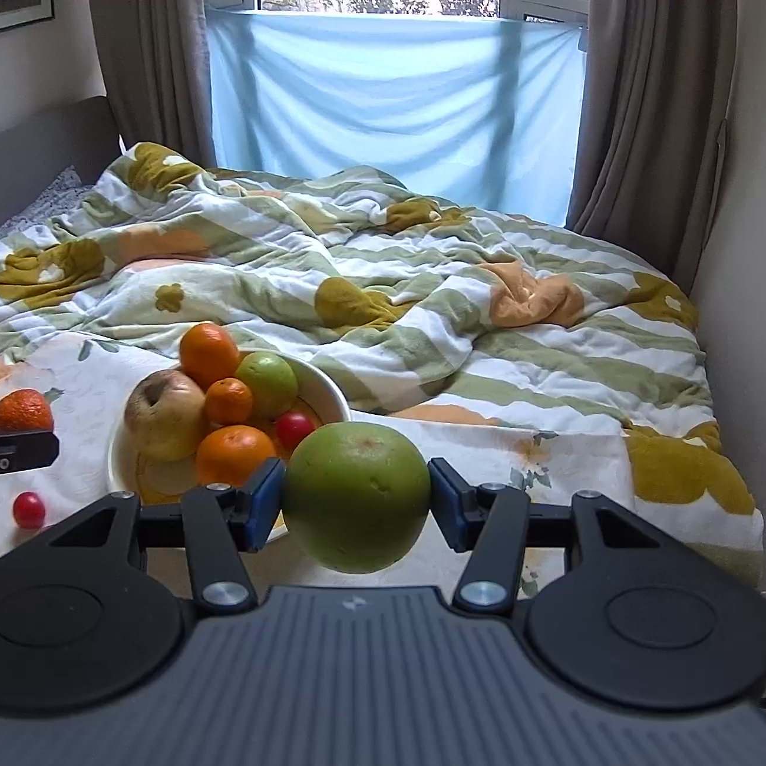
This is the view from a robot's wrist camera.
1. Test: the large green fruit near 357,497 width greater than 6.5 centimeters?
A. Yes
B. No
B
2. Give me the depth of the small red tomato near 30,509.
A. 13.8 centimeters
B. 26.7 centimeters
B
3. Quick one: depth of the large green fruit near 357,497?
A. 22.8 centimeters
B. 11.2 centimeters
B
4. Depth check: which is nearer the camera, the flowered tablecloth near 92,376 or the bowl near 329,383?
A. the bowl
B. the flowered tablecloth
A
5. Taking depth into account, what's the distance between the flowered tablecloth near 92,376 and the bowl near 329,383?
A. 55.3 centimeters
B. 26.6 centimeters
B
